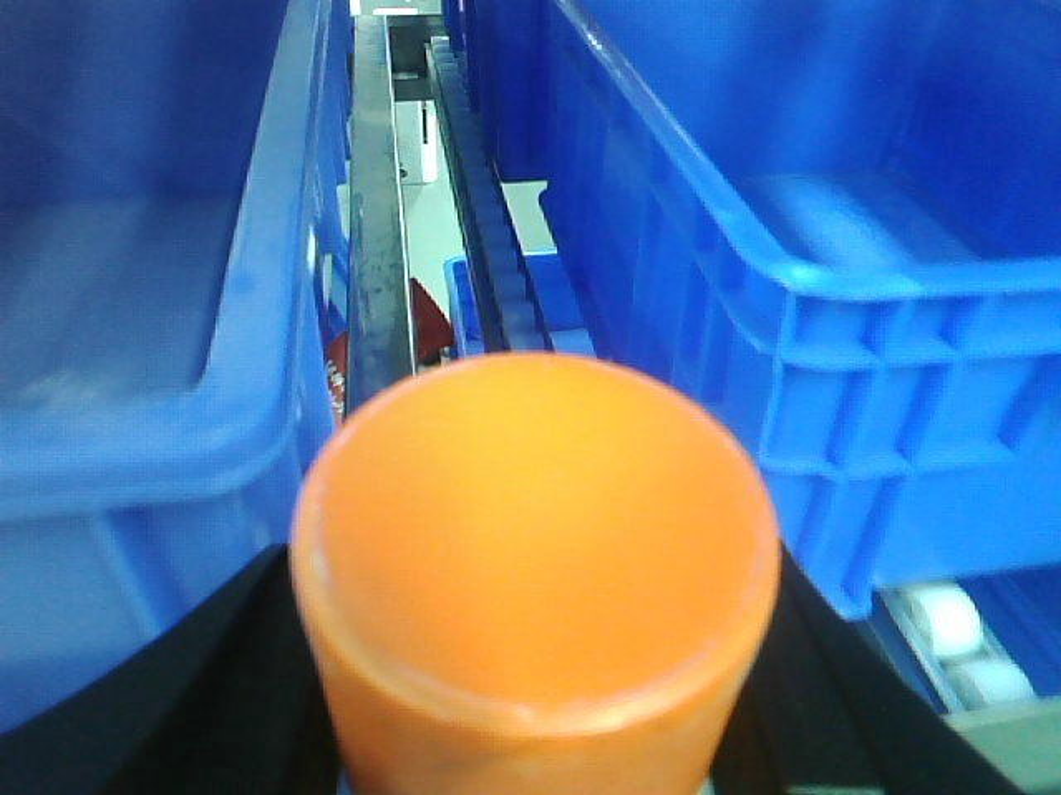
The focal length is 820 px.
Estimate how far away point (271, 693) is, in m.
0.084
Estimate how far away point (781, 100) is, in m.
0.610
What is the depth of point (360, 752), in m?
0.078
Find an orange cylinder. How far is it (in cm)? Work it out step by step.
Position in the image: (536, 532)
Endpoints: (292, 573), (780, 573)
Span in pixels = 780 - 292 = 488 px
Actual span ≈ 4.6 cm
Depth = focal length × actual span / span in pixels = 820 × 4.6 / 488 = 7.7 cm
